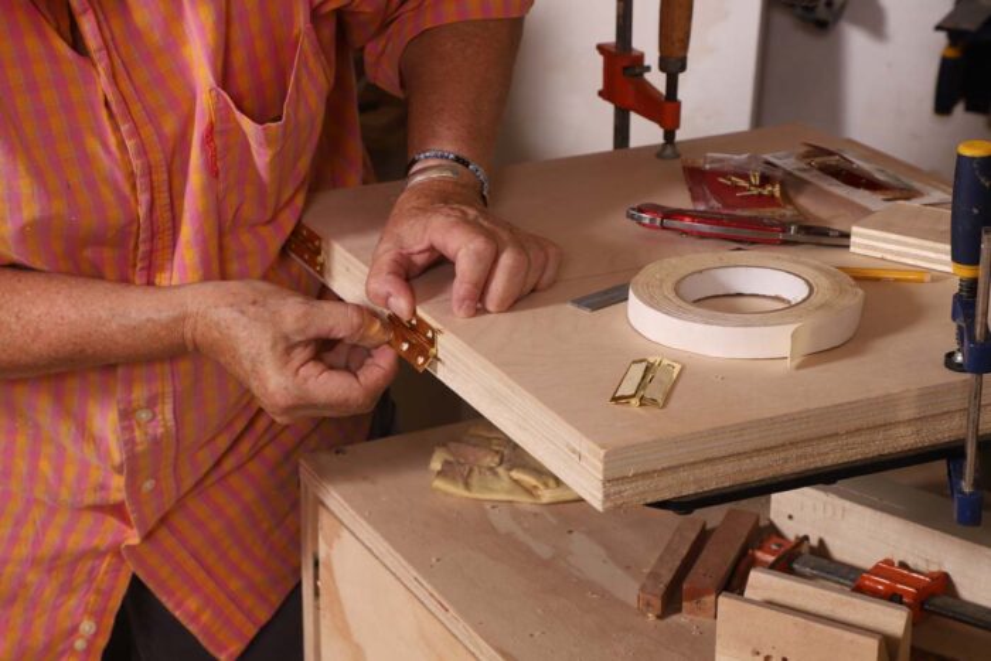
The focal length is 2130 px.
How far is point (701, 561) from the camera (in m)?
1.605
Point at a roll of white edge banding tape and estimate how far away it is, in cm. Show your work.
Location: (743, 333)
Opposite edges: (630, 302), (862, 307)
Span in the image = sqrt((862 - 630)**2 + (307 - 302)**2) = 232 px
Real span ~ 15.9 cm
Depth = focal length * real span / span in the image = 2130 * 15.9 / 232 = 146.0 cm
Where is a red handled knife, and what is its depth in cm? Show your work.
Location: (734, 225)
Opposite edges: (626, 214), (847, 239)
Span in the image = sqrt((847 - 626)**2 + (239 - 214)**2) = 222 px
Real span ~ 17.2 cm
Depth = focal length * real span / span in the image = 2130 * 17.2 / 222 = 165.0 cm
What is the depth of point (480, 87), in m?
1.861
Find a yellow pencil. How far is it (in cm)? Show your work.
Location: (886, 275)
Opposite edges: (837, 268), (932, 276)
Span in the image = sqrt((932 - 837)**2 + (276 - 268)**2) = 95 px
Real span ~ 6.9 cm
Depth = focal length * real span / span in the image = 2130 * 6.9 / 95 = 154.7 cm
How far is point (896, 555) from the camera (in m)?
1.563
